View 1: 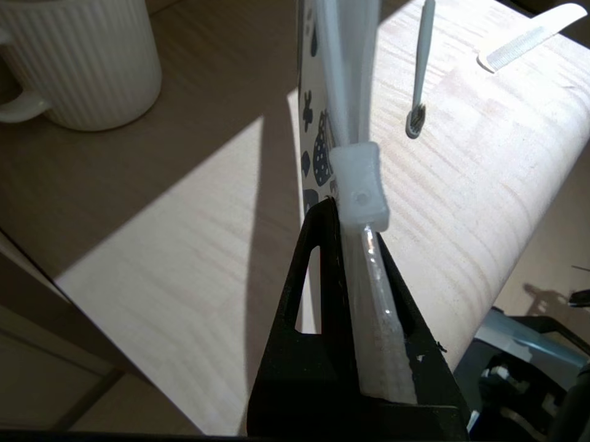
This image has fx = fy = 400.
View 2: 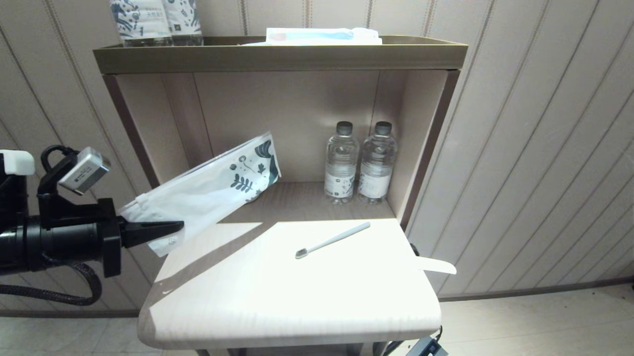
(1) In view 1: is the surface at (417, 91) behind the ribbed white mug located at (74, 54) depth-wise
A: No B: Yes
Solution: B: Yes
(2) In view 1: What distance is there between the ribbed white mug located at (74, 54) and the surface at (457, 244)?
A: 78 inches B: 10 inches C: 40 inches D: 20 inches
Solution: B: 10 inches
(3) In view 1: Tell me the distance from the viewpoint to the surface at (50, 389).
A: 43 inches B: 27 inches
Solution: B: 27 inches
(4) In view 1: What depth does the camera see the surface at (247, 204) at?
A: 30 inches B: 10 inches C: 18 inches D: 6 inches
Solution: B: 10 inches
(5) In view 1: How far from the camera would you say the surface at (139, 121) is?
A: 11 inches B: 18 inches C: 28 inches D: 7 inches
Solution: A: 11 inches
